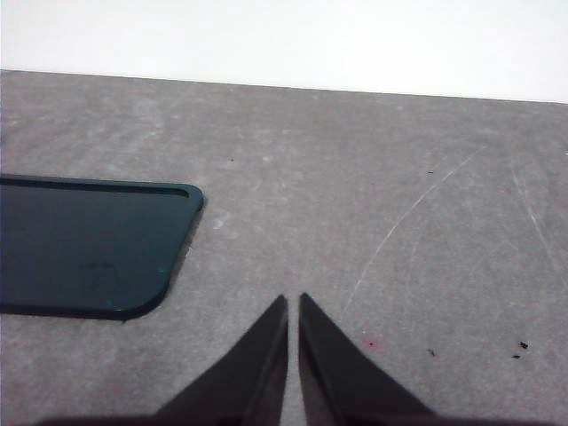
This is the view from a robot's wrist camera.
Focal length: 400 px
Could you estimate how far point x=374, y=377 is from the camera?
Options: 333 millimetres | 205 millimetres | 77 millimetres | 126 millimetres
-> 77 millimetres
Could you estimate how far point x=224, y=138 is from the camera?
Options: 148 millimetres | 273 millimetres | 81 millimetres | 502 millimetres
-> 502 millimetres
Could you estimate how far point x=273, y=310 is from the camera?
Options: 52 millimetres | 25 millimetres | 110 millimetres
-> 110 millimetres
